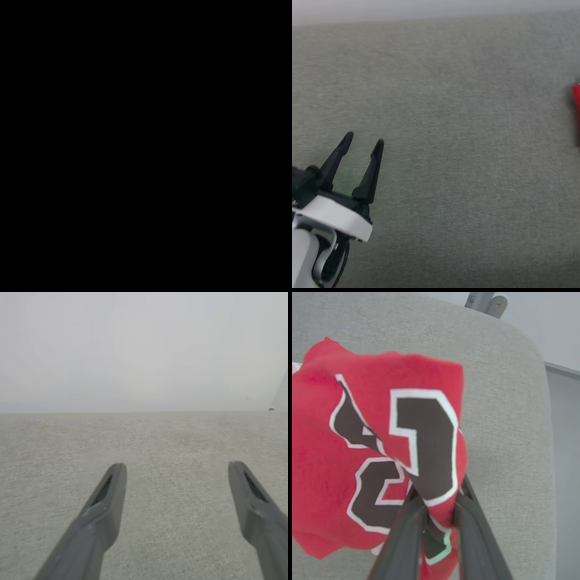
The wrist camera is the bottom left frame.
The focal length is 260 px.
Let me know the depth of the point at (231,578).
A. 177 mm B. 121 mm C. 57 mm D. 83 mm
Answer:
A
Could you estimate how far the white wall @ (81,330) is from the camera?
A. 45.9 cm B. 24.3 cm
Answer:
A
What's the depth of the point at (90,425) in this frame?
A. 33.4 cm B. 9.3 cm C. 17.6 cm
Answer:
A
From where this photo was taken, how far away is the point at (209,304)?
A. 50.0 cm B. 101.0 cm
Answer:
A
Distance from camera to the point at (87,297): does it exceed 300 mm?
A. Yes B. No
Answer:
A
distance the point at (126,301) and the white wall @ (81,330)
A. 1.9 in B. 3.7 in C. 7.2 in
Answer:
B
